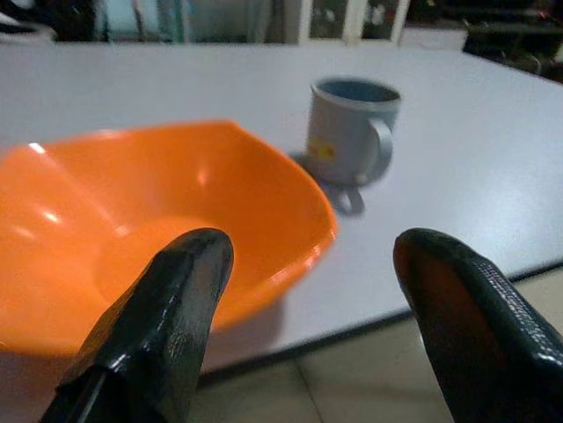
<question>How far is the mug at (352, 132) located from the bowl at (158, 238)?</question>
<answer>roughly 16.5 centimetres</answer>
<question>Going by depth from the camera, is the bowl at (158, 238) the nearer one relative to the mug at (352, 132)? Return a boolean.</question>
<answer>true</answer>
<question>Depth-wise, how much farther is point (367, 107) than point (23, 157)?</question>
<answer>Approximately 5.7 centimetres.</answer>
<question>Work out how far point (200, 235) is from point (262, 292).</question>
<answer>Somewhere around 7.1 centimetres.</answer>
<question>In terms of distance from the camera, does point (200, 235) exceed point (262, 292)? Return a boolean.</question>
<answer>false</answer>
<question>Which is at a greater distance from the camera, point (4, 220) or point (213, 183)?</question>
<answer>Point (213, 183) is further.</answer>
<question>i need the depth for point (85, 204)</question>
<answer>Estimated at 22.4 centimetres.</answer>
